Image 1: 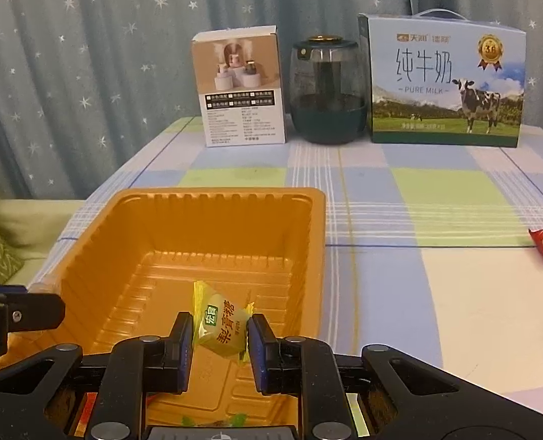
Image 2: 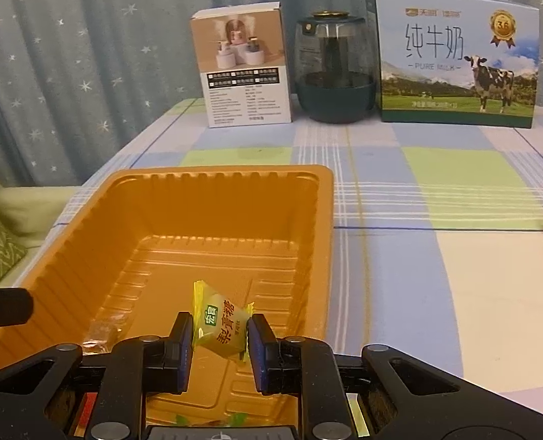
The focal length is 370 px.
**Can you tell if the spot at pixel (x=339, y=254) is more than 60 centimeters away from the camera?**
no

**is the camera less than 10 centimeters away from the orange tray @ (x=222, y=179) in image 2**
no

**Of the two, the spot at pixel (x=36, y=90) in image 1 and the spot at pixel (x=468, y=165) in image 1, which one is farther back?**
the spot at pixel (x=36, y=90) in image 1

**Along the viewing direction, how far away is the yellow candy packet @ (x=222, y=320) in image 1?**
13.8 centimeters

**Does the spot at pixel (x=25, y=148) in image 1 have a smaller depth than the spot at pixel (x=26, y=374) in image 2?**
no

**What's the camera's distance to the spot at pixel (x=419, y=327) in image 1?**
28.5 centimeters

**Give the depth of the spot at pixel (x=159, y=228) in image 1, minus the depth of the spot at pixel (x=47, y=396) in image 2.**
32.1 centimeters

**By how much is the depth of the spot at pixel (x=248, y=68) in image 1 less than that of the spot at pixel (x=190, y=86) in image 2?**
25.0 centimeters

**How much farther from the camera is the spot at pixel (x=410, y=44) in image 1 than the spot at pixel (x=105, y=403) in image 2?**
43.8 centimeters

